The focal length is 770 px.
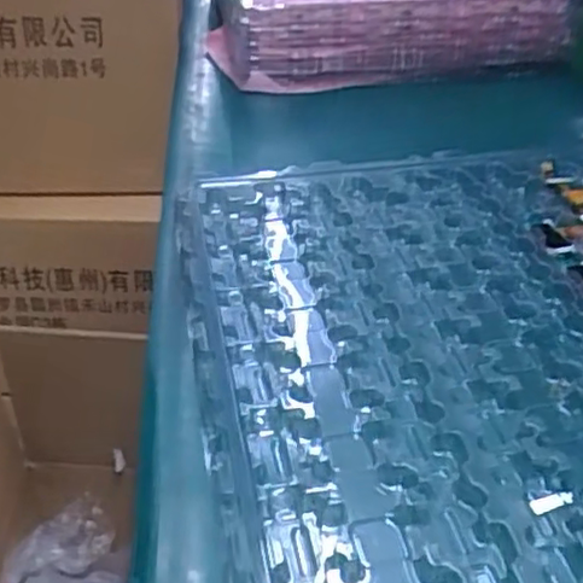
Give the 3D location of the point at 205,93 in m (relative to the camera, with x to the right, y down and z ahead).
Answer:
(-0.074, -0.170, 0.652)

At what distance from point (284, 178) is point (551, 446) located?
245mm

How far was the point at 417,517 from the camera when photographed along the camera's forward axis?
30.6 centimetres

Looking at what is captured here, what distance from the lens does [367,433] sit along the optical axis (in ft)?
1.126

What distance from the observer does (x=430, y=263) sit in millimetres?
430

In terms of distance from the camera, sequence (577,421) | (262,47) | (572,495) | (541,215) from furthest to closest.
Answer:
1. (262,47)
2. (541,215)
3. (577,421)
4. (572,495)

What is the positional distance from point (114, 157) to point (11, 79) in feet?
0.438

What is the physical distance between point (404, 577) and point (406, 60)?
0.502 meters

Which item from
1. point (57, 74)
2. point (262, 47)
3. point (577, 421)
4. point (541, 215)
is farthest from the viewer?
point (57, 74)

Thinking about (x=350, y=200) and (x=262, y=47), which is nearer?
(x=350, y=200)

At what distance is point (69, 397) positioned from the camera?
758 mm

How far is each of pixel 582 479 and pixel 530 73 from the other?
1.569 feet

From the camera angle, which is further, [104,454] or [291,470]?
[104,454]

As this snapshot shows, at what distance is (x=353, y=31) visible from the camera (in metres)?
0.653

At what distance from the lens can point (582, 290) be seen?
41.9cm

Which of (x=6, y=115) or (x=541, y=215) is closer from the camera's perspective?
(x=541, y=215)

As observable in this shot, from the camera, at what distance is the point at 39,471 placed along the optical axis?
828 mm

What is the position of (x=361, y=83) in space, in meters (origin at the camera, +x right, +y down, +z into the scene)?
(0.062, -0.185, 0.679)

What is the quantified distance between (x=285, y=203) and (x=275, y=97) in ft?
0.652

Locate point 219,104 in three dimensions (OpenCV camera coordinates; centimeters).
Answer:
(-6.2, -16.0, 64.8)

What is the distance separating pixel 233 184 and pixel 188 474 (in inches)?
8.76

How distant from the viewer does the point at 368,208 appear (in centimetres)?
49.8

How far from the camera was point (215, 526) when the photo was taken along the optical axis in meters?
0.301
